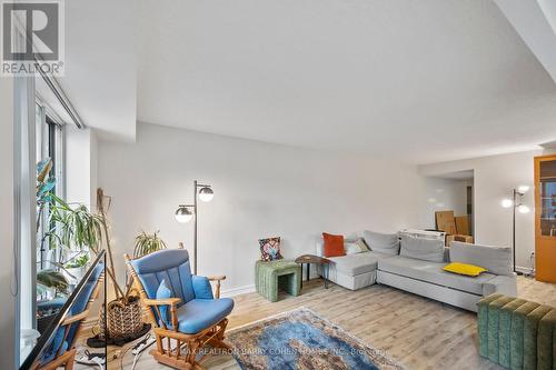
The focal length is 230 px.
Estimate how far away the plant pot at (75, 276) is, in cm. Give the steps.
Edge pixels: (63, 269), (86, 269)
Physical size ~ 20.3 cm
Size in the image = 86 - 63 = 23 px
Distance from the camera = focal length * physical size / size in the image = 230 * 20.3 / 23 = 203.0 cm
